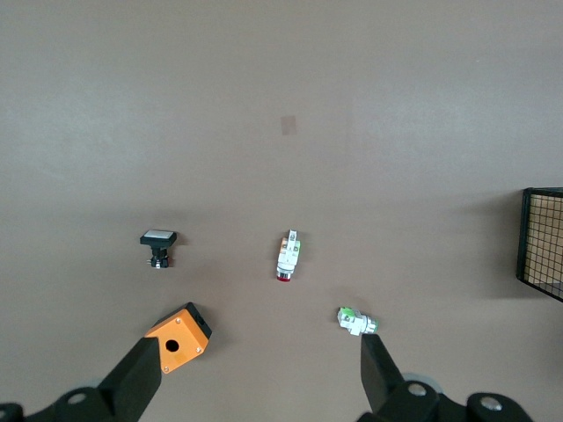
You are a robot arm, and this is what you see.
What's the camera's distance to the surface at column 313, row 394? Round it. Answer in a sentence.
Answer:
The distance from the camera to the surface at column 313, row 394 is 62 cm.
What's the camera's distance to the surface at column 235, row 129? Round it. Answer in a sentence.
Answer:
The distance from the camera to the surface at column 235, row 129 is 55 cm.
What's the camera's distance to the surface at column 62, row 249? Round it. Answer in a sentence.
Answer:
The distance from the camera to the surface at column 62, row 249 is 59 cm.
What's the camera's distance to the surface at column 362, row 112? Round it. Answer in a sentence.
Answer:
The distance from the camera to the surface at column 362, row 112 is 54 cm.
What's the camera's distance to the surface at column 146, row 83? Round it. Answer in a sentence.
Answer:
The distance from the camera to the surface at column 146, row 83 is 54 cm.
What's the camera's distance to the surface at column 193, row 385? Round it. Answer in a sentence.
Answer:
The distance from the camera to the surface at column 193, row 385 is 62 cm.
